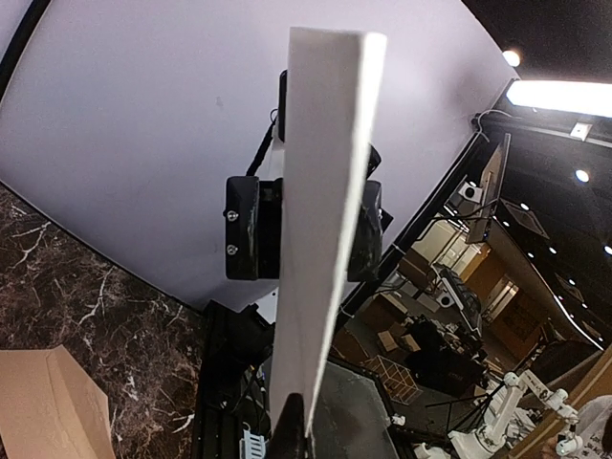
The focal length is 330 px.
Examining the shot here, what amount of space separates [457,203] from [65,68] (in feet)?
3.122

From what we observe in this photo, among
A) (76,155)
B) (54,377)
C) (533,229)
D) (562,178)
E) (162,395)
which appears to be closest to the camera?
(54,377)

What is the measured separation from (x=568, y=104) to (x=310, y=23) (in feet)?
1.647

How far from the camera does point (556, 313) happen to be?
13.772ft

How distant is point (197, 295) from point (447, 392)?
3.656 meters

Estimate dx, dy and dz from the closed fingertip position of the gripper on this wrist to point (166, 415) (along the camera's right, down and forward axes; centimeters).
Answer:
(-19.4, 21.6, 31.1)

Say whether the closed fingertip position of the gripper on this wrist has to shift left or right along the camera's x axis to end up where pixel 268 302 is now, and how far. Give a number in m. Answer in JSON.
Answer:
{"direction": "left", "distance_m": 0.050}

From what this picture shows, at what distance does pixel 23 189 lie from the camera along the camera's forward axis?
58.9 cm

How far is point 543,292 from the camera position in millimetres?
4416

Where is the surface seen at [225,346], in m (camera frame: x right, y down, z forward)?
(-0.127, 0.202, 0.542)

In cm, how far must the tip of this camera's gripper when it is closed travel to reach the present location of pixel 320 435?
58.5

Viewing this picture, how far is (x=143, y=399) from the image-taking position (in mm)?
401

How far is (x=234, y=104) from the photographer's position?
1.998 ft

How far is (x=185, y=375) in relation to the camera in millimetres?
499

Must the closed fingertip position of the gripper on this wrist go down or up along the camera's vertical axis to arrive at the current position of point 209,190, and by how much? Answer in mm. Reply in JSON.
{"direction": "up", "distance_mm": 137}

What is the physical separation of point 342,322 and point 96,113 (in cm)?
75.3

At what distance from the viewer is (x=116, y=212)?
64.4 centimetres

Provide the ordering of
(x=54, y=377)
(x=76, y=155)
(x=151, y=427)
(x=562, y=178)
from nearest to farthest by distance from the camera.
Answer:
(x=54, y=377) → (x=151, y=427) → (x=76, y=155) → (x=562, y=178)

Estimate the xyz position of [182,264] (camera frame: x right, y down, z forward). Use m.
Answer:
(-0.259, 0.075, 0.704)

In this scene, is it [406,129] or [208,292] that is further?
[208,292]

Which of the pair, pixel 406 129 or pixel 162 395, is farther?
pixel 406 129

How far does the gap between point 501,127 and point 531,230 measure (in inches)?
219.24

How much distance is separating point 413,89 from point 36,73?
0.846 meters

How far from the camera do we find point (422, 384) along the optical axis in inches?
123.52

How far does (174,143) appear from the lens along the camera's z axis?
619 mm

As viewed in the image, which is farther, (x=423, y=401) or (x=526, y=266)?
(x=526, y=266)

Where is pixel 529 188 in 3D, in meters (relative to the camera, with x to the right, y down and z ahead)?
(3.384, -0.614, 3.951)
